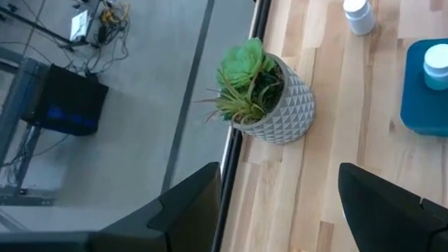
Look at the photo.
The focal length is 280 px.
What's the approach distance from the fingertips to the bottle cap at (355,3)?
15.7 inches.
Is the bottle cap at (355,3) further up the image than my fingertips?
Yes.
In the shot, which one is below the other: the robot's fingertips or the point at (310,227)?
The point at (310,227).
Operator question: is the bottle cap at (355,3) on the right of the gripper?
yes
